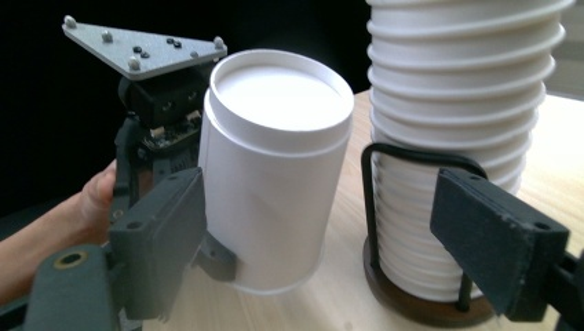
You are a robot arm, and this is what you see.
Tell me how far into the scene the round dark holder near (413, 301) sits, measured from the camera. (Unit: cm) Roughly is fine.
21 centimetres
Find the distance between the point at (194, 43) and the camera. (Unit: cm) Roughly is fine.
19 centimetres
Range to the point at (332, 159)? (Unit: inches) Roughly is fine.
5 inches
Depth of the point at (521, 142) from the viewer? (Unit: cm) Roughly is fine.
15 centimetres
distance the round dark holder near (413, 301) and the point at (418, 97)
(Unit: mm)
147 millimetres
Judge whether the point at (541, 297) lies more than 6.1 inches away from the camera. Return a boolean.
false
